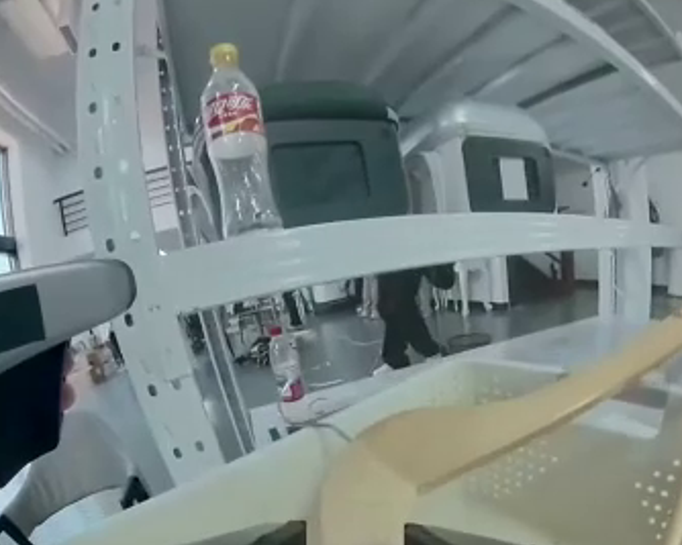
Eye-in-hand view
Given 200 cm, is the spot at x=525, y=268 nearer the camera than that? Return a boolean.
false
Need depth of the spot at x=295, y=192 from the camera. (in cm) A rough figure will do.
It's roughly 40 cm from the lens.
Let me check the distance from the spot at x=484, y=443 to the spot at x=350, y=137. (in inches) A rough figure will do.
My estimate is 16 in.
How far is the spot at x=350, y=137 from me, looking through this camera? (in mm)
Around 422 mm.
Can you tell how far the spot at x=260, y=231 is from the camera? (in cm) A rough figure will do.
32 cm or so.
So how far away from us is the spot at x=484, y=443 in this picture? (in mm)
It's about 114 mm away.
